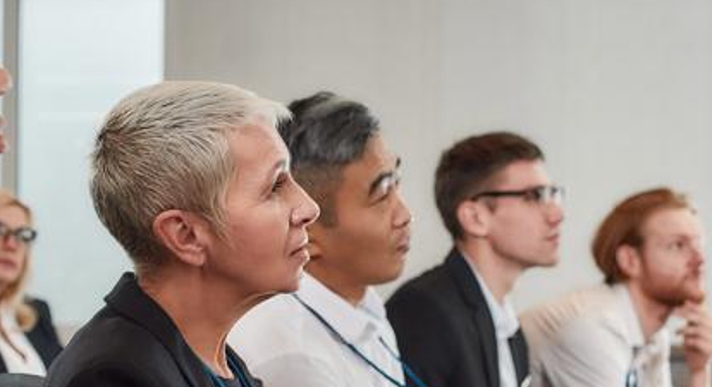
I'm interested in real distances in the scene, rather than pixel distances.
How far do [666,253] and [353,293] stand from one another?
1.55m

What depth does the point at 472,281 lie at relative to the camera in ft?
9.93

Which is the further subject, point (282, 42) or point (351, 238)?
point (282, 42)

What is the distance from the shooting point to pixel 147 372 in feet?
4.81

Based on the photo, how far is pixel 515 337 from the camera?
317cm

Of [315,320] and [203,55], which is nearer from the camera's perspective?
[315,320]

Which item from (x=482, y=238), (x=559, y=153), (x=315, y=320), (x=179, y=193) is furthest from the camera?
(x=559, y=153)

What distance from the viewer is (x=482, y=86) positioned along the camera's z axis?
233 inches

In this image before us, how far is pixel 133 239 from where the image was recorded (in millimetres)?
1658

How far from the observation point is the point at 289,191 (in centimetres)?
171

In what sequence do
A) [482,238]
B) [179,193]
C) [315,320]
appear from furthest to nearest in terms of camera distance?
[482,238]
[315,320]
[179,193]

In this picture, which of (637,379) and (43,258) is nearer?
(637,379)

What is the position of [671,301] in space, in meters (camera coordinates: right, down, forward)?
(0.79, 0.27, 3.69)

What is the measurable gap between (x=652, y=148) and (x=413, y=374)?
10.8 ft

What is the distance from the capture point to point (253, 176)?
166 cm

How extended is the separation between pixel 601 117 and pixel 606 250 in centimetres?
213

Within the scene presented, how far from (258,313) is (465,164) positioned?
127cm

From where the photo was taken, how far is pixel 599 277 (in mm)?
5773

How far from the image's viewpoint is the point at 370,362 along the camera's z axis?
220 cm

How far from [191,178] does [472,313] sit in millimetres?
1398

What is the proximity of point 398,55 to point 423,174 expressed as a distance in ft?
1.64

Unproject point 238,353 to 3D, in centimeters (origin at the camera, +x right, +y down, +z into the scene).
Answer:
(-16, 22, 197)

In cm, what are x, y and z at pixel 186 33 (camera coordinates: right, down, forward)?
(-70, -66, 609)
